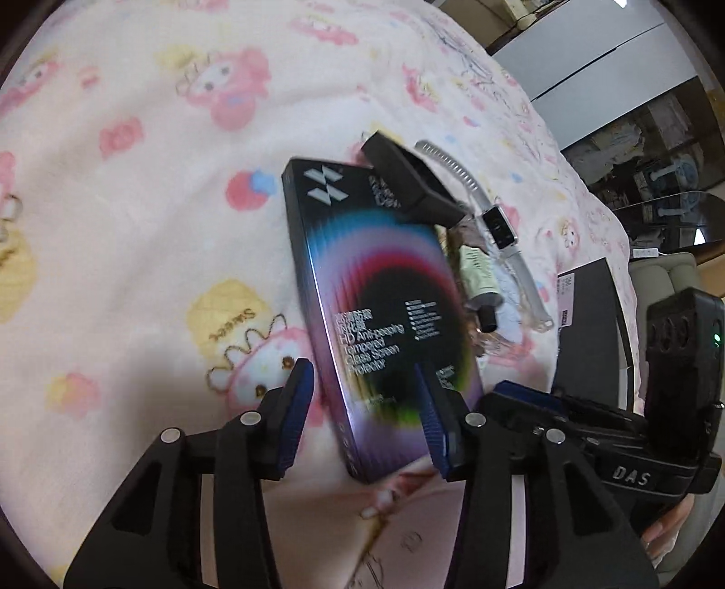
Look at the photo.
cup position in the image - Not in frame
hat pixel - No hat visible
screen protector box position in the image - (381, 308)
